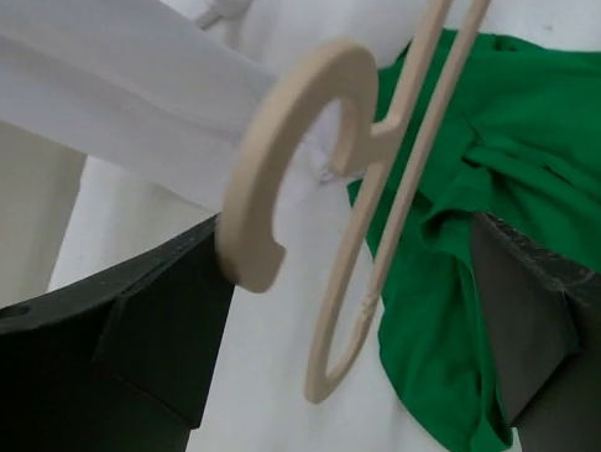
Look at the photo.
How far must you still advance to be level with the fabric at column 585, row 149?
Depth-wise, along the approach, the fabric at column 585, row 149 lies in front of the fingers by 6.3 inches.

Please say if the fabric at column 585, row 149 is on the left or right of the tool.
Measured against the claw, the fabric at column 585, row 149 lies right.

